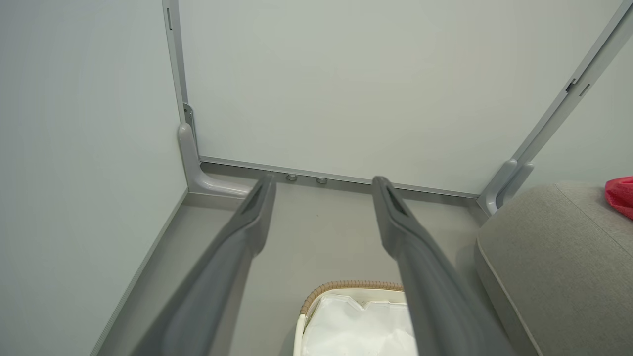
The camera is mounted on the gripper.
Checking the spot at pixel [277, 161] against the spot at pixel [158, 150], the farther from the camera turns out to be the spot at pixel [277, 161].
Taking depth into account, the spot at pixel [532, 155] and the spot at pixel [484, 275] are 44 cm apart.
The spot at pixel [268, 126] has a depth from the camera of 65 cm.
